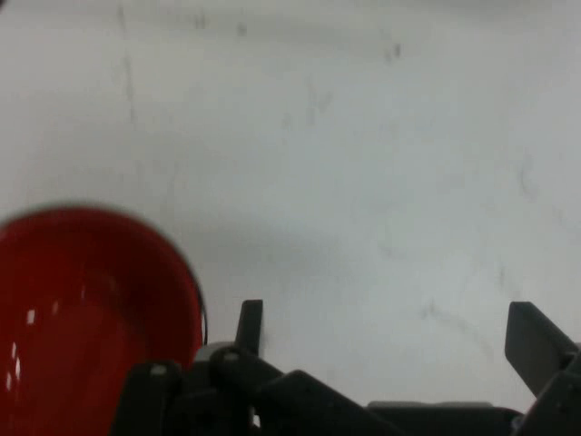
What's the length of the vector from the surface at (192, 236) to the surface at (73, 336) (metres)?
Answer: 0.095 metres
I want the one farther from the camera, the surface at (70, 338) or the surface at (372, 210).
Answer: the surface at (372, 210)
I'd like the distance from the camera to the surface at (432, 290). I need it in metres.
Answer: 0.371 metres
